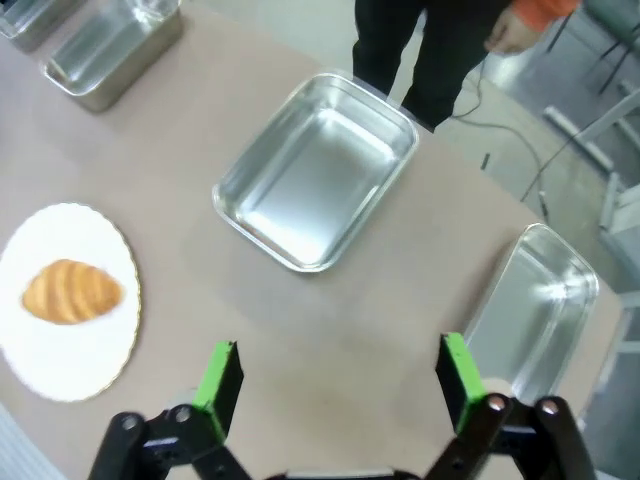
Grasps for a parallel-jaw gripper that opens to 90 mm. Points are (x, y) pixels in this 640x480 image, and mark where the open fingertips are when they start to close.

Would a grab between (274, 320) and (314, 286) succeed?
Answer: No

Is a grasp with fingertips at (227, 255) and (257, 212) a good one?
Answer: Yes

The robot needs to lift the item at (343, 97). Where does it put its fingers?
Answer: [[251, 134], [282, 159]]

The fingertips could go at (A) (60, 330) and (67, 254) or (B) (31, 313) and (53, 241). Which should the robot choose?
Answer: A

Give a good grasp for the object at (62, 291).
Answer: [[68, 334], [73, 251]]

